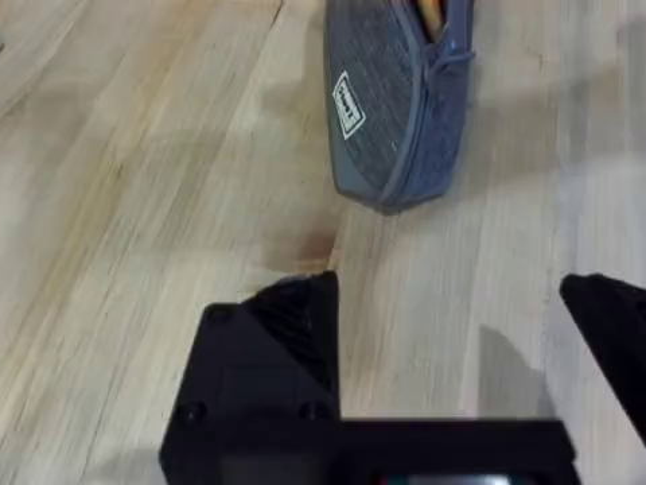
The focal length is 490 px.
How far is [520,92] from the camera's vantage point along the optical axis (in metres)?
0.370

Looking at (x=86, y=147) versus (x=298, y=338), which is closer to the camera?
(x=298, y=338)

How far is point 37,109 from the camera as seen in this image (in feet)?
1.108

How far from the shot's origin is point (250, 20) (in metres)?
0.383

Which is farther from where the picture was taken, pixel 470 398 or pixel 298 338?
pixel 470 398

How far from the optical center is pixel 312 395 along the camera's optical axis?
3.64 inches

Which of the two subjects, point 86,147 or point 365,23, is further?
point 86,147

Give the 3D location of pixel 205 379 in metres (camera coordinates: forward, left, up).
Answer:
(0.099, 0.023, -0.027)

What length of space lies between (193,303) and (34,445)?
0.341ft

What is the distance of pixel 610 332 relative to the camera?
0.167m

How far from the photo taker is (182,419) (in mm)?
91

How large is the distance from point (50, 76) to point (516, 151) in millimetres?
332

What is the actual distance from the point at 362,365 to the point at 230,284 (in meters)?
0.091

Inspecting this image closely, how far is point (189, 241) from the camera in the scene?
305 mm

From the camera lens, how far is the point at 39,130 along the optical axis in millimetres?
331

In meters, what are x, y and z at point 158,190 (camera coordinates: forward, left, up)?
(0.318, 0.105, 0.033)
